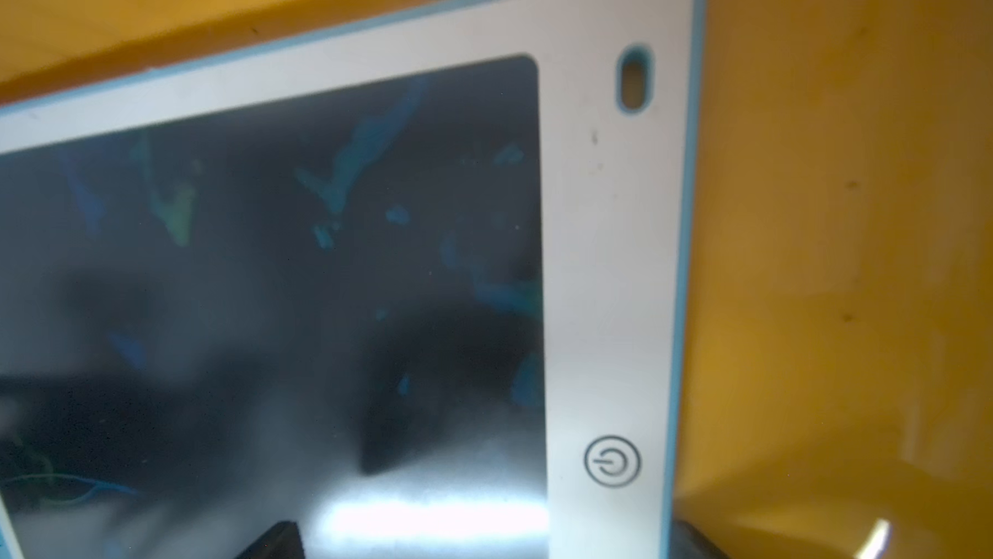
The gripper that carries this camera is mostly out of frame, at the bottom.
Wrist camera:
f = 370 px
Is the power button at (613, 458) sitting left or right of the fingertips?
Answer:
right
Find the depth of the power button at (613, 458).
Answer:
8.6 cm
